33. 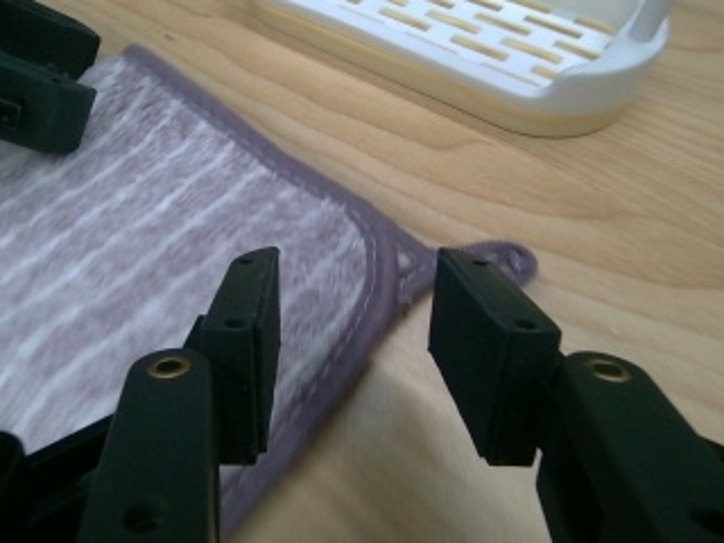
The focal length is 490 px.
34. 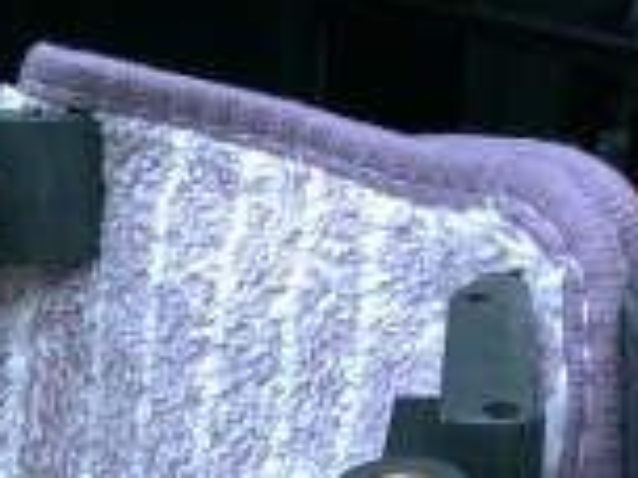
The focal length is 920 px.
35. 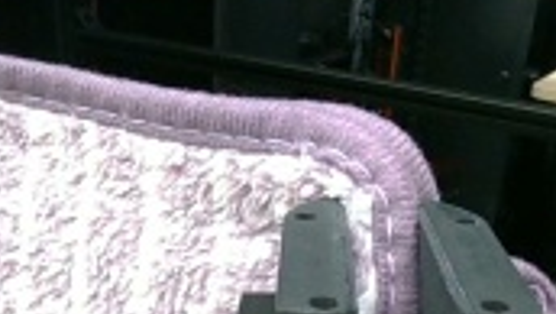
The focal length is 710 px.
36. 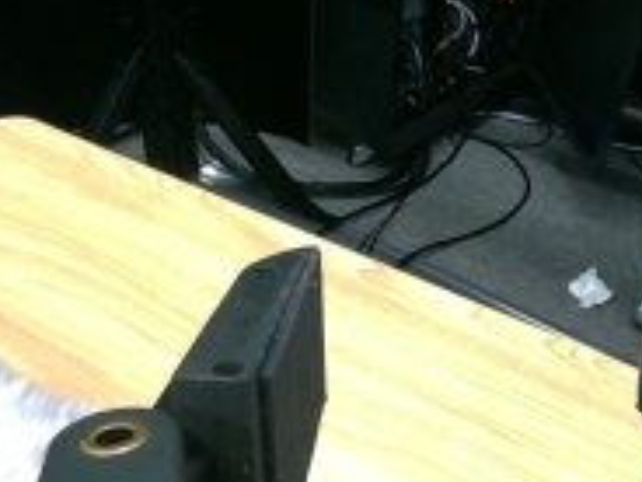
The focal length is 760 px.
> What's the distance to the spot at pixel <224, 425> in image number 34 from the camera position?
133 millimetres
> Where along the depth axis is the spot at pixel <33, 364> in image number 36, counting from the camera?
409 millimetres
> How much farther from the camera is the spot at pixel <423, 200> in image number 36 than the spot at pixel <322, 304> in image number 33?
1525 millimetres
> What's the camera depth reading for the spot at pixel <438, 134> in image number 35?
1810 millimetres
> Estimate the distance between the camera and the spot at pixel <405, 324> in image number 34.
110 millimetres
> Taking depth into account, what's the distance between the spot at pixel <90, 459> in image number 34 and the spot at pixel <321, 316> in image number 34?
53 millimetres
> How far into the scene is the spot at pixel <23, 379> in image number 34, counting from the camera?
161 millimetres
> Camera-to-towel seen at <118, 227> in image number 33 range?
141 millimetres
